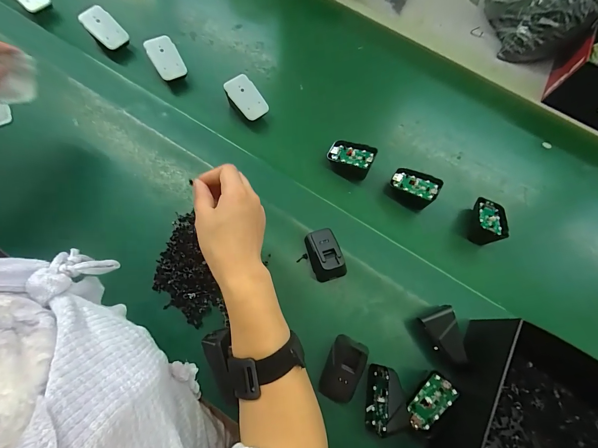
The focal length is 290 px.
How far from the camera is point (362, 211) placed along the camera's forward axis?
447 mm

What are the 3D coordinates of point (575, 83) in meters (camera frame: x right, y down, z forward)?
(0.447, -0.228, 0.478)

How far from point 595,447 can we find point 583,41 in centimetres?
58.9

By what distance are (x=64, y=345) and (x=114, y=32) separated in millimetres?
505

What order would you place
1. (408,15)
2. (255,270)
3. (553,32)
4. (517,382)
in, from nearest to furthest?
1. (255,270)
2. (517,382)
3. (553,32)
4. (408,15)

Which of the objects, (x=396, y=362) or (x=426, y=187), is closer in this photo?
(x=396, y=362)

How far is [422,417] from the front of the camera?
0.337 m

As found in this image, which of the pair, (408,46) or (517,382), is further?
(408,46)

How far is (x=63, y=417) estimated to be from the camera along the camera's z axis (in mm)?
156

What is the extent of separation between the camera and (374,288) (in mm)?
402

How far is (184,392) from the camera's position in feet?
1.060

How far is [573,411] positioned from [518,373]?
7.3 centimetres

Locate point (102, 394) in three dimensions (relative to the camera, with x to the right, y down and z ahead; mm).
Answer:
(-120, 104, 180)

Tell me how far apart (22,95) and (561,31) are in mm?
802

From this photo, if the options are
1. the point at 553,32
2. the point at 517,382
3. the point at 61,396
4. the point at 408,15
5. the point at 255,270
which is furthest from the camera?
the point at 408,15

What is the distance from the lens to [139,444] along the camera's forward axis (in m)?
0.184

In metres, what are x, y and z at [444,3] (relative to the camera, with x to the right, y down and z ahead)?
(0.291, -0.441, 0.589)

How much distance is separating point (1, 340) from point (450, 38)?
755mm

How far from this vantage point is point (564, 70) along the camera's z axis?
495 mm

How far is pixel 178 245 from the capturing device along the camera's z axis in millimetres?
390

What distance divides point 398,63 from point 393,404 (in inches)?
21.78

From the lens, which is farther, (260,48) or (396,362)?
(260,48)

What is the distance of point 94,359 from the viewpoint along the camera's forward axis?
19.6 cm
